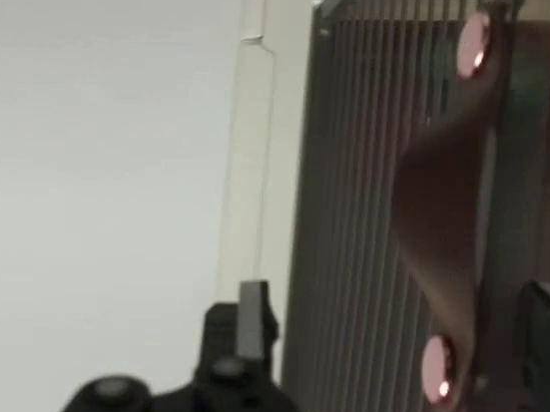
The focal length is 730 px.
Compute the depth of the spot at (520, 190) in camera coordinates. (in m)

0.168 m

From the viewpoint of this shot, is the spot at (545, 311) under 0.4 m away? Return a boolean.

true

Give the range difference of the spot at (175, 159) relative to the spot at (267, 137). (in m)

0.225 m

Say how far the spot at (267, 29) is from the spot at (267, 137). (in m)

0.053 m

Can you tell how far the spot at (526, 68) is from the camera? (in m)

0.167 m

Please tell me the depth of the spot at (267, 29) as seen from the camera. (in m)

0.359 m

